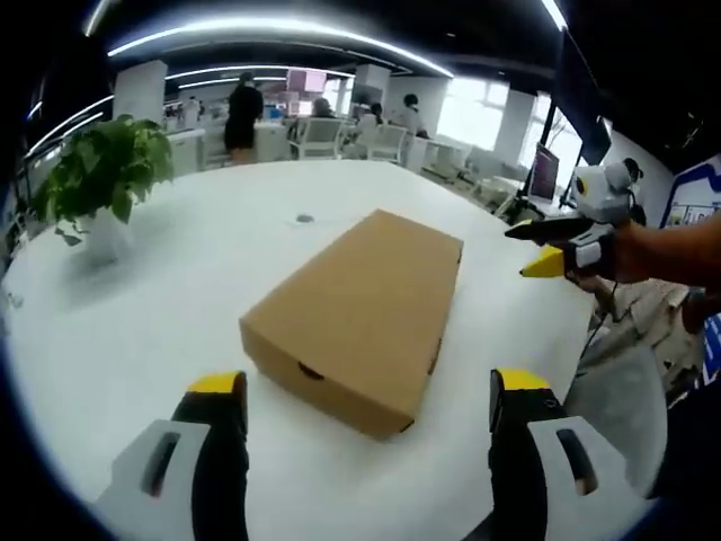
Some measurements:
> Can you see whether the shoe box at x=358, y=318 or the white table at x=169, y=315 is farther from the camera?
The white table
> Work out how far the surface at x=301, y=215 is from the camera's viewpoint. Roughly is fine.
53 cm
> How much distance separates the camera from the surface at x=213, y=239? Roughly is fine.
40 cm
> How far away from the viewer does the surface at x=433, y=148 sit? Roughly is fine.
434 cm
